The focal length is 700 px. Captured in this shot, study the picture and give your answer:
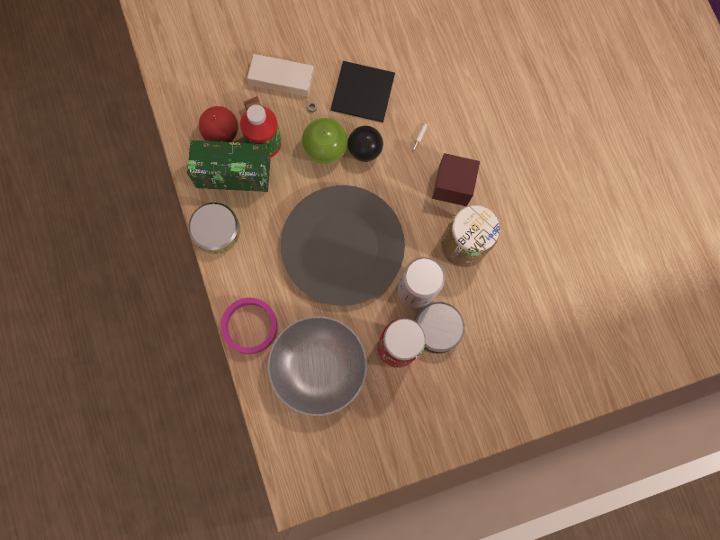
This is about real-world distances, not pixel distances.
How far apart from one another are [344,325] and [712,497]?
131.9 cm

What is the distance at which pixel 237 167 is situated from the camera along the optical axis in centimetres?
117.3

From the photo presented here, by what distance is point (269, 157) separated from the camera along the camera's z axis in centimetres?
124.4

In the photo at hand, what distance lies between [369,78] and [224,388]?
98.9 centimetres

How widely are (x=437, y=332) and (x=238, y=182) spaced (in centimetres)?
42.6

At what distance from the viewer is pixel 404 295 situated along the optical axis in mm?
1153

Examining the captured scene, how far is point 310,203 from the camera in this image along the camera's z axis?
123.1 centimetres

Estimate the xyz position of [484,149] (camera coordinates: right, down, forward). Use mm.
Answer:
(228, -220, 1276)

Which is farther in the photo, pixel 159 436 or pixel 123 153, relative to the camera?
pixel 123 153

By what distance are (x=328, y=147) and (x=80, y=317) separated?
1.083 m

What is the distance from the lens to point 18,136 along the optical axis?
203.4cm

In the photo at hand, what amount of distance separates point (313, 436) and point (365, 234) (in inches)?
14.06

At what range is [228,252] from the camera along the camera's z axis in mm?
1223

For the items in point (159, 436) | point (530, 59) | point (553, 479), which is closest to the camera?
point (553, 479)

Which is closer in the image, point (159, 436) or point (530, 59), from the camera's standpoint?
point (530, 59)

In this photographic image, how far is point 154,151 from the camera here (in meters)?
2.036

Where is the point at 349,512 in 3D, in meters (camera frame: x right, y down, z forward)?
(-0.020, 0.469, 1.351)

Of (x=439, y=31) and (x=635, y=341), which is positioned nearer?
(x=635, y=341)

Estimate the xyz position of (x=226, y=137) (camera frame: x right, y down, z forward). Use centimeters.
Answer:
(-23.3, -23.2, 121.9)

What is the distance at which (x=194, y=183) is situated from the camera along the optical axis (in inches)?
47.93

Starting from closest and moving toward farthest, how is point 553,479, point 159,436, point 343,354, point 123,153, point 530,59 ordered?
point 553,479 < point 343,354 < point 530,59 < point 159,436 < point 123,153

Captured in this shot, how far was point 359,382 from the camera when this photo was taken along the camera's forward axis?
115.0cm

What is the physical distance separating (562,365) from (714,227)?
383 millimetres
